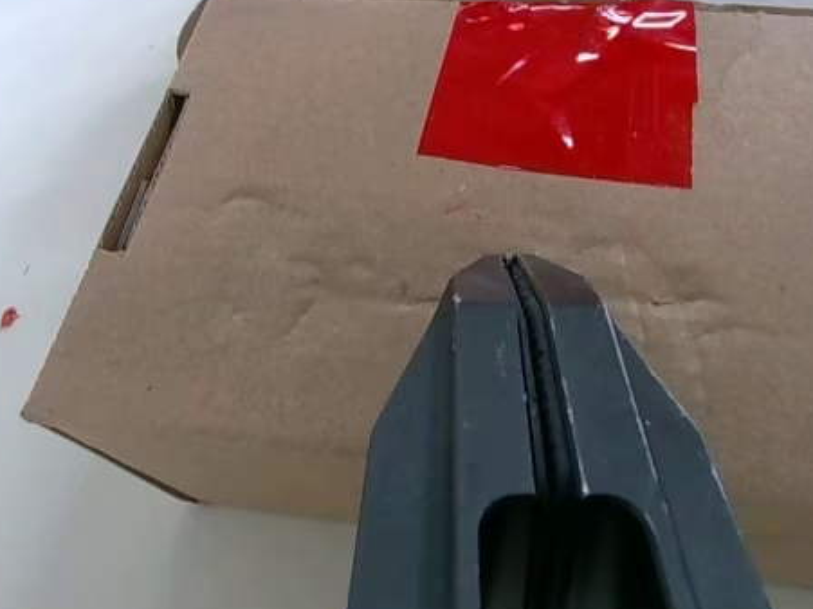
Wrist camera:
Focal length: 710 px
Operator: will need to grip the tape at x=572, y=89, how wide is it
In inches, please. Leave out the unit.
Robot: 1.7
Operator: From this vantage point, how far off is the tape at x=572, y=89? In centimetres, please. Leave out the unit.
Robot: 12.0
